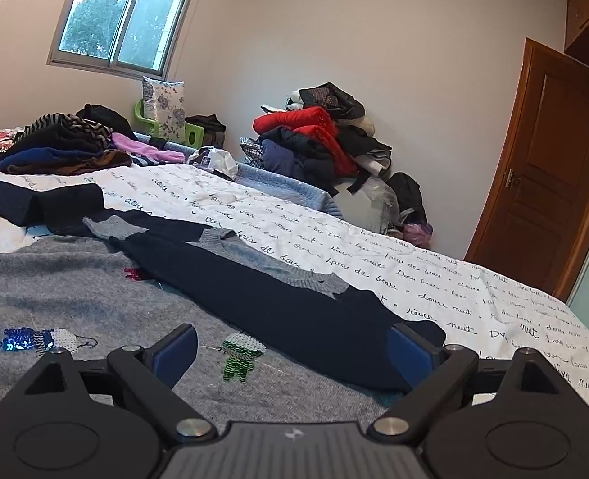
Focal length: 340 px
Does the grey sweater located at (50, 290) sit beyond the 0.1 meters mark from the camera?

Yes.

Looking at this photo, what's the depth of the surface at (534, 125) in m? No need to be exact. Number only.

1.9

Which is further into the scene, the surface at (501, 74) or the surface at (220, 76)?

surface at (220, 76)

Tell me whether the surface at (12, 264) is closer to the camera than the surface at (248, 119).

Yes.

how far past the surface at (532, 266) is the surface at (314, 86), depth-wise
(in m) No need to be exact. Number only.

0.5

The grey sweater located at (50, 290) is how far from the surface at (534, 125) in m? No need to be exact. Number only.

2.8

